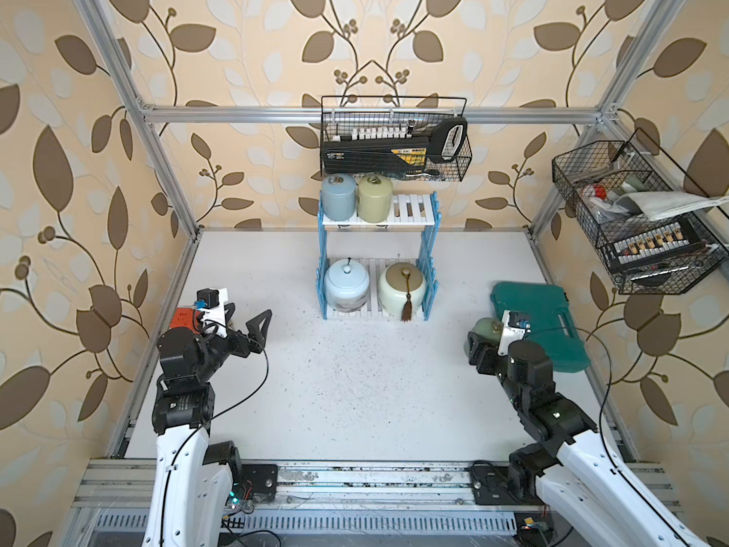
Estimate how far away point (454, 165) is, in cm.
94.5
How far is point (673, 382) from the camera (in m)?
0.77
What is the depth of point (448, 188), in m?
1.14
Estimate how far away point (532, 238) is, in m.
1.25
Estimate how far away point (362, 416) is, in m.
0.85
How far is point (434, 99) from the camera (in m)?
0.92
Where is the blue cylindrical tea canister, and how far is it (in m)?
(339, 190), 0.812 m
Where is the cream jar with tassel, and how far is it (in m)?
(401, 284), 0.937 m
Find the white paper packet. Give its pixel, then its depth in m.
(655, 205), 0.651 m
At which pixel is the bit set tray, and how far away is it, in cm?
(680, 237), 65.8 cm
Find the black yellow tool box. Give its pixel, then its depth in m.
(389, 155), 0.840 m
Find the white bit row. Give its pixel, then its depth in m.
(383, 132), 0.844 m
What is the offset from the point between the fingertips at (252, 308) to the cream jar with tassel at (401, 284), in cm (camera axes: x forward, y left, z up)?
17.3, -34.6, 4.3
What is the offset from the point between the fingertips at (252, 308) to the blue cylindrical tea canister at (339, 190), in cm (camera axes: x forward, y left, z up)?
4.8, -18.5, 26.1
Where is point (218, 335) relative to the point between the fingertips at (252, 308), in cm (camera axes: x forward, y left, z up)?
-9.7, 3.8, -3.7
